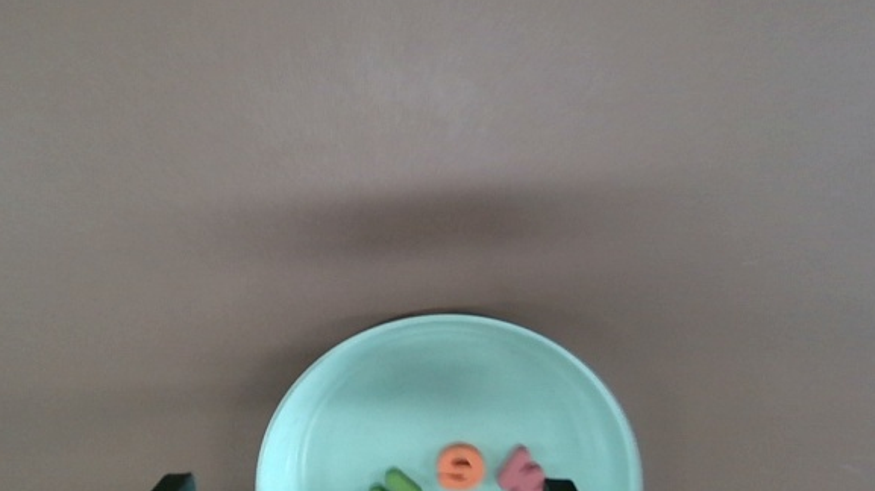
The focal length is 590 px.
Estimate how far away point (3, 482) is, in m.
0.341
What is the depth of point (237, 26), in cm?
28.6
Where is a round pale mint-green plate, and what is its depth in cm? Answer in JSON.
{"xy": [414, 387], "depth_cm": 31.5}
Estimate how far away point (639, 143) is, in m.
0.290
